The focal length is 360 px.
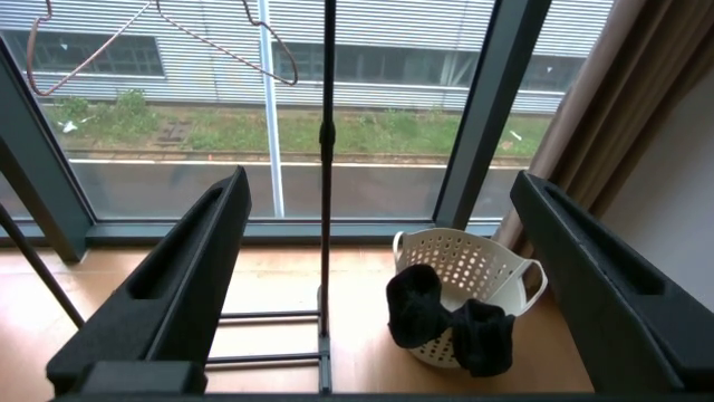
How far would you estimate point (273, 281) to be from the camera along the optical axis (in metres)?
1.076

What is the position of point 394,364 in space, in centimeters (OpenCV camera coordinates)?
(10.5, 41.3, 92.0)

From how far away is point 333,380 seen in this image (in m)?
0.871

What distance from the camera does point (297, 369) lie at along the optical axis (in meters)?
0.883

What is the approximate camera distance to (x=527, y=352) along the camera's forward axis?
3.187 feet

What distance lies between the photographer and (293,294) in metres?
1.057

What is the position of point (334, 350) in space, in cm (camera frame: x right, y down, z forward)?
(-4.9, 38.1, 93.3)

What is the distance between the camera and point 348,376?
0.882 metres

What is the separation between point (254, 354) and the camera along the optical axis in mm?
898

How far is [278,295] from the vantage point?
3.426 ft

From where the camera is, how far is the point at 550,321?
1062 millimetres

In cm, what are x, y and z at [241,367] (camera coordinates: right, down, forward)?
(-27.0, 40.1, 87.3)

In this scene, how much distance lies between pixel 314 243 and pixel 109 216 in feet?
2.418
